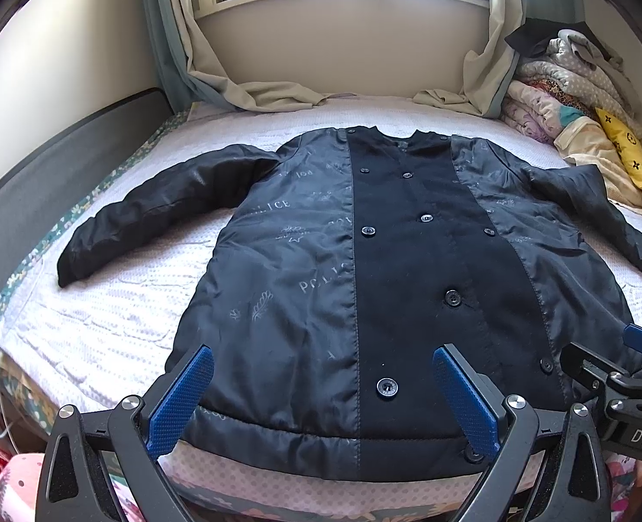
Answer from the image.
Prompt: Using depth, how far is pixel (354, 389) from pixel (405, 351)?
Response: 0.045 metres

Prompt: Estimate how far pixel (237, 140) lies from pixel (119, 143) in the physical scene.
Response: 0.514 metres

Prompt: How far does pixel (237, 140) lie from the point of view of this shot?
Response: 0.627 metres

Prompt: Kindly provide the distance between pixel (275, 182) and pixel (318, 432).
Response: 0.294 metres

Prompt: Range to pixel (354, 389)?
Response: 0.149 metres

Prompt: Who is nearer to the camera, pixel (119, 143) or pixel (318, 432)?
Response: pixel (318, 432)

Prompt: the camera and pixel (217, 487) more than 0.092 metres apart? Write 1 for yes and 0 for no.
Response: 1

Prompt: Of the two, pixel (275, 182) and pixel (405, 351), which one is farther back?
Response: pixel (275, 182)

